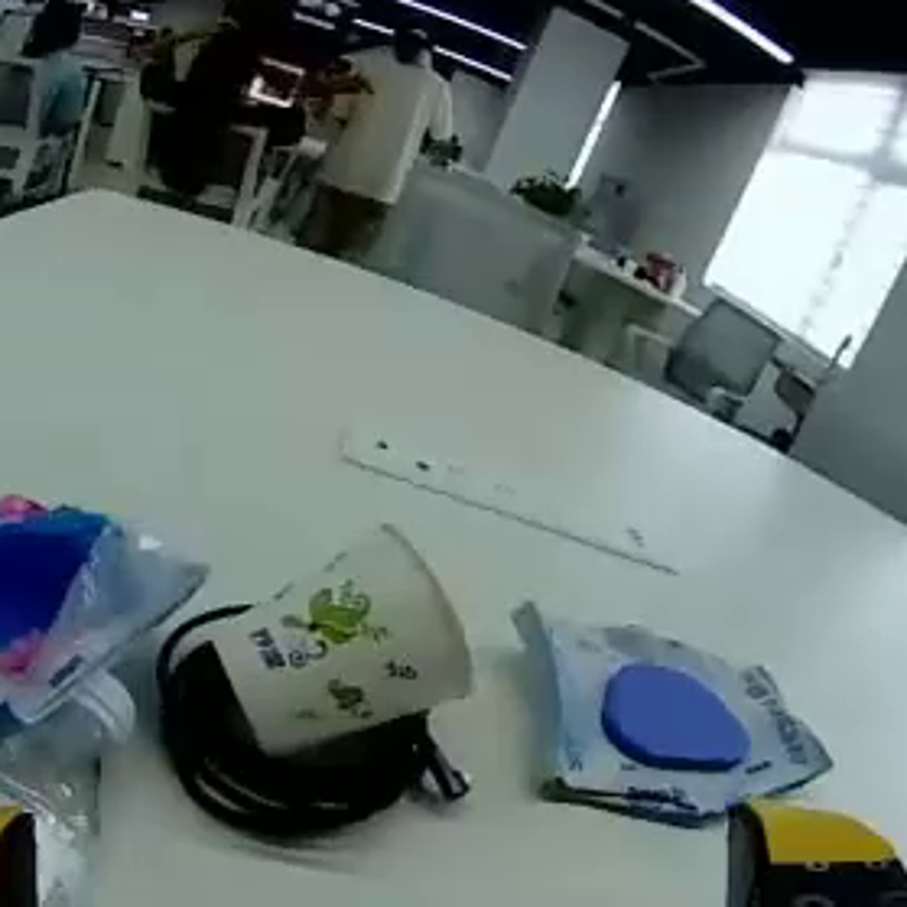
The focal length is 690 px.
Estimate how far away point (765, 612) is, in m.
0.538
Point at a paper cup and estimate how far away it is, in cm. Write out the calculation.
Position in the image: (355, 645)
Opposite edges: (241, 701), (447, 598)
Apparent span = sqrt((447 - 241)^2 + (701 - 598)^2) = 230 px
Actual span ≈ 7.9 cm
Depth = focal length * actual span / apparent span = 690 * 7.9 / 230 = 23.7 cm
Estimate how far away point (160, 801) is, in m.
0.221
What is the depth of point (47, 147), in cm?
232.5
